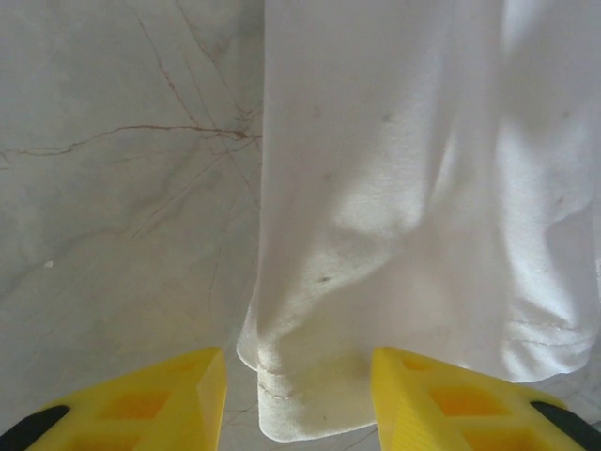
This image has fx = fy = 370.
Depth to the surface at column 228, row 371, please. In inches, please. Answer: 4.2
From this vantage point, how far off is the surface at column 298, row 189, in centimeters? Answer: 9.0
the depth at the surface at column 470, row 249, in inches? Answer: 4.6
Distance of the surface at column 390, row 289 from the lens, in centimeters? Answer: 10.7
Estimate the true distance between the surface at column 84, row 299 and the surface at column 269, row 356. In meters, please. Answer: 0.047
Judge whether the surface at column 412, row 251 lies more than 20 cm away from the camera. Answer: nope
